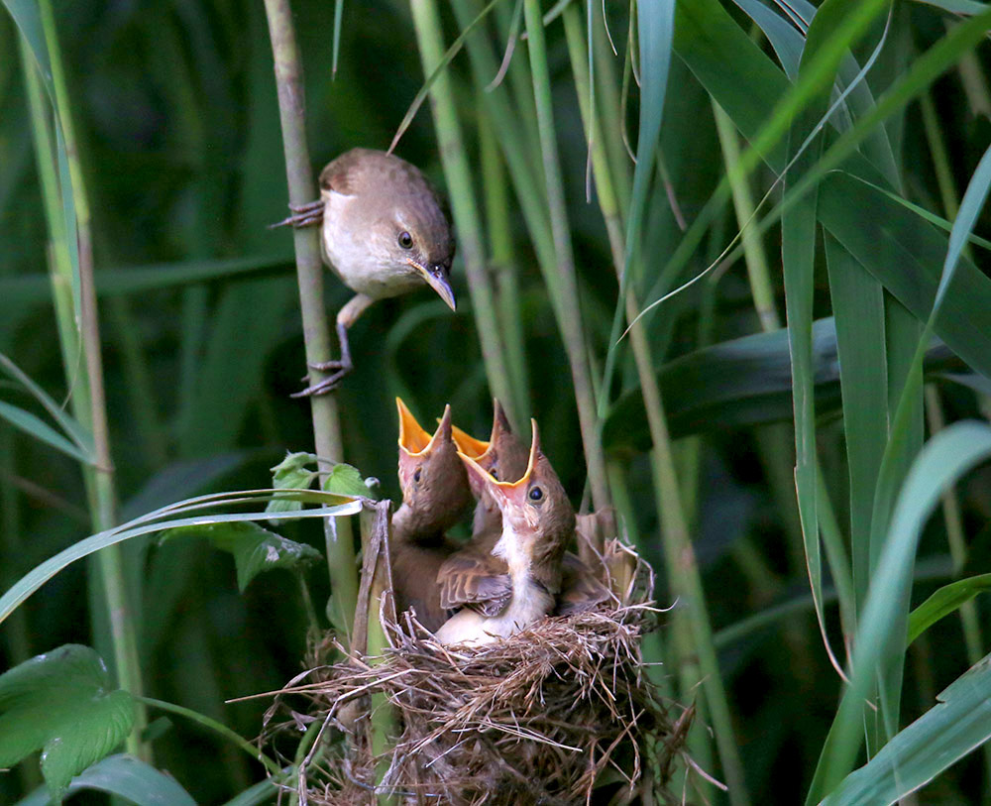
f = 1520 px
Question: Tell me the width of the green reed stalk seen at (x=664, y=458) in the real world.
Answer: 9 mm

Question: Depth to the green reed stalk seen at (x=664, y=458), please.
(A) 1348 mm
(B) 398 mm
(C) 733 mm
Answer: (C)

